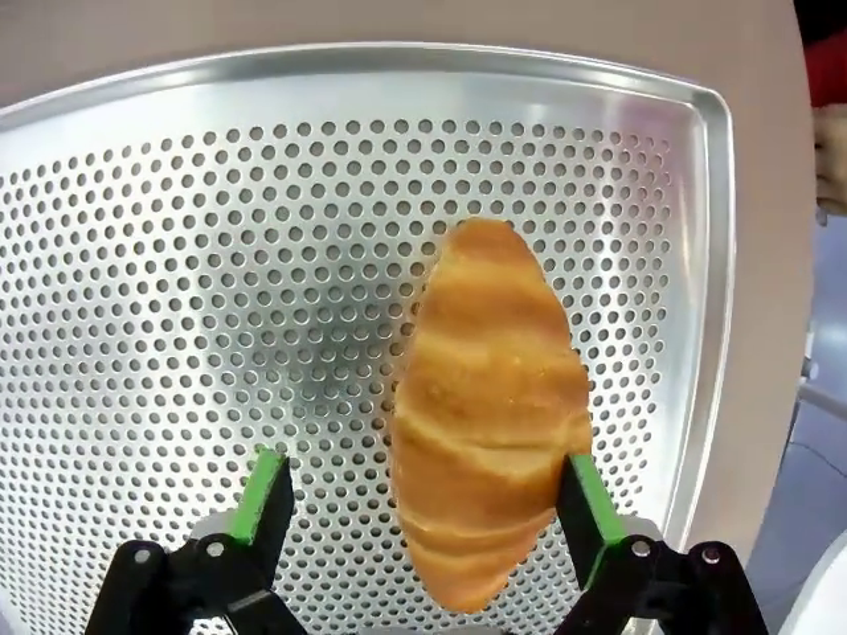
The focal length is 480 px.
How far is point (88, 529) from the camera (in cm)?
16.2
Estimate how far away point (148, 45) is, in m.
0.130
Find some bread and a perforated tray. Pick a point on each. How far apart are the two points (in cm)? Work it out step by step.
Bread: at (492, 389), depth ≈ 13.2 cm
Perforated tray: at (225, 225), depth ≈ 14.8 cm
Gap in the image plane ≈ 9.9 cm
Depth gap = 14.8 − 13.2 = 1.6 cm
Straight-line distance = √(gap in the image plane² + depth gap²) = √(9.9² + 1.6²) = 10.0 cm
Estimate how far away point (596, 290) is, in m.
0.173
